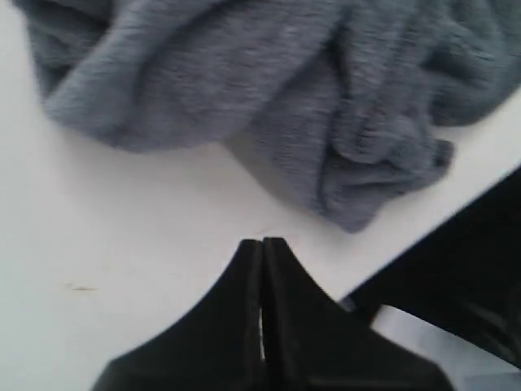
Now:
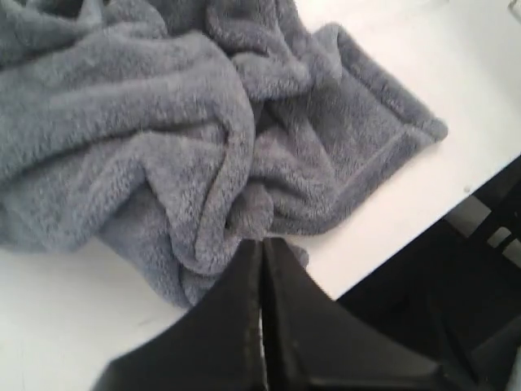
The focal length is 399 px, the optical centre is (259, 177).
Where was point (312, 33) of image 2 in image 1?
out of view
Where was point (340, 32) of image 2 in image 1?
out of view
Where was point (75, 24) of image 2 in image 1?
out of view
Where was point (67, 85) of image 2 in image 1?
out of view
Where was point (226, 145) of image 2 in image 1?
out of view
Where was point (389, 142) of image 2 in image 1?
out of view
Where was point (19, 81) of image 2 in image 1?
out of view
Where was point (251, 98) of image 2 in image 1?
out of view
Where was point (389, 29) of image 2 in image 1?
out of view
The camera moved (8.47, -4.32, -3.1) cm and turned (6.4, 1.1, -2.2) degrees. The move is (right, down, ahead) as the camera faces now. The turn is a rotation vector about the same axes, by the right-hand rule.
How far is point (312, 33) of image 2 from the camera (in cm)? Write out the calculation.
In image 1: out of view, so can't triangulate
Estimated depth ≈ 28.3 cm
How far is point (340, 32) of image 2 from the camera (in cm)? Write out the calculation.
In image 1: out of view, so can't triangulate
Estimated depth ≈ 28.8 cm
